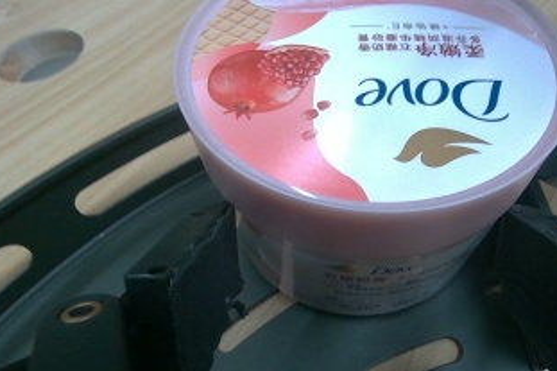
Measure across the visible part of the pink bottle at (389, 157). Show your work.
Actual size ≈ 6.4 cm
Endpoints: (203, 157), (543, 157)
Size in the image = 543 − 203 = 340 px
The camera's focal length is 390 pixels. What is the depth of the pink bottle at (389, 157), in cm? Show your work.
Distance = focal length × actual size ÷ size in the image = 390 × 6.4 ÷ 340 = 7.3 cm
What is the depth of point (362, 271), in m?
0.082
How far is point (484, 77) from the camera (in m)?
0.080
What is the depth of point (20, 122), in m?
0.198
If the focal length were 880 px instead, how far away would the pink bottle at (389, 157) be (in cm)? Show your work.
Distance = focal length × actual size ÷ size in the image = 880 × 6.4 ÷ 340 = 16.6 cm
